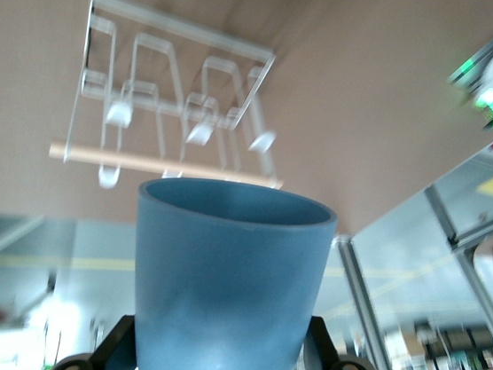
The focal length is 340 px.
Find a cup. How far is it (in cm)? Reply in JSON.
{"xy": [224, 291], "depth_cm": 10.5}
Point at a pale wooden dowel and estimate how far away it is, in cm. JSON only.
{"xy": [166, 162], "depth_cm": 35.4}
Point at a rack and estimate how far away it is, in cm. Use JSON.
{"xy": [175, 114], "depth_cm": 51.8}
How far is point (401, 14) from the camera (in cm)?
43.4
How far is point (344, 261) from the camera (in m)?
1.016
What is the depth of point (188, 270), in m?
0.105
